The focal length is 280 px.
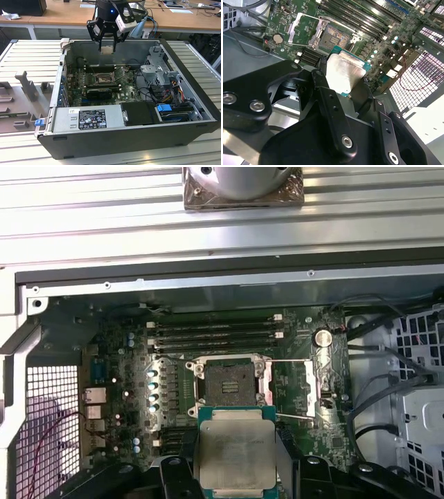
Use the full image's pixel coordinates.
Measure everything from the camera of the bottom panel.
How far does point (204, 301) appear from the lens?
29.4cm

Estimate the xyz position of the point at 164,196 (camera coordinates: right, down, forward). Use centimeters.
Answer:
(-7.7, -19.0, 37.2)

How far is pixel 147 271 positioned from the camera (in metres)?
0.186

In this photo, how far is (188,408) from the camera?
0.325 meters

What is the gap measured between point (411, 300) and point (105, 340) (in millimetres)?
368

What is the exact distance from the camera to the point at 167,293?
25.1 centimetres

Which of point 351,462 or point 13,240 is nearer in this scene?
point 351,462

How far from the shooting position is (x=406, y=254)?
18.3 centimetres

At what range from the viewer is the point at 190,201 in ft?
1.181

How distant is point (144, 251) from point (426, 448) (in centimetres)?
40.5

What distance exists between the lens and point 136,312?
0.316 m

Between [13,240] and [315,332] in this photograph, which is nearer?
[315,332]

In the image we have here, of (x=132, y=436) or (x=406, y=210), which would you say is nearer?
(x=132, y=436)

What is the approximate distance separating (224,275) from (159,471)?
0.411 ft

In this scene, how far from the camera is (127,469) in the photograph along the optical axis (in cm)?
10.2

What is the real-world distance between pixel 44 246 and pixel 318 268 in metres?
0.362

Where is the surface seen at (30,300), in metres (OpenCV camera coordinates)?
(-0.132, -0.025, 0.189)

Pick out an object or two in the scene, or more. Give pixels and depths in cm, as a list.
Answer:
- cpu cover (309,387): 32.5 cm
- motherboard (126,374): 33.0 cm
